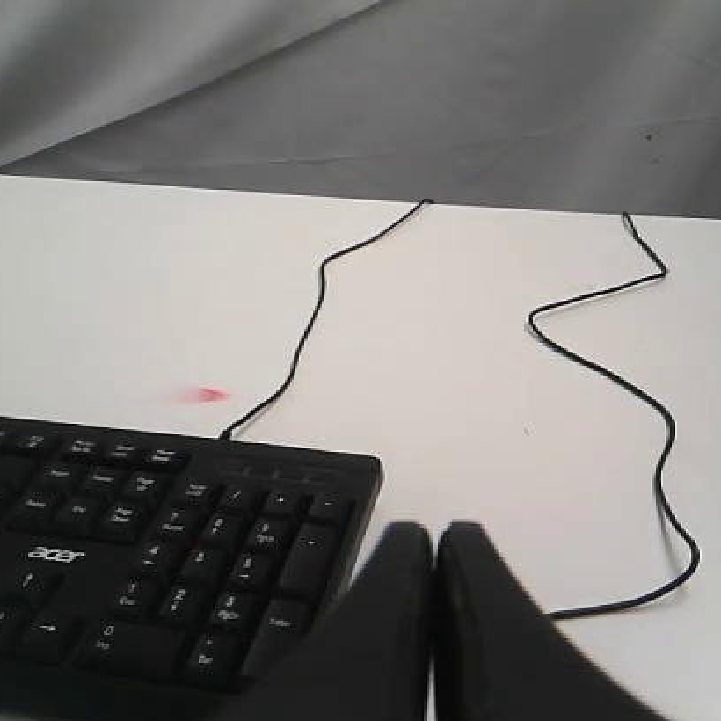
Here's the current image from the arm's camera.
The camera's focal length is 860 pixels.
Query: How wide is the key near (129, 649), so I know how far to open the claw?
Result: 18 millimetres.
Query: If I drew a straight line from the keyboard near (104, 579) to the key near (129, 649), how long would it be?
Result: 37 millimetres.
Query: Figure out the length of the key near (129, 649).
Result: 33 millimetres.
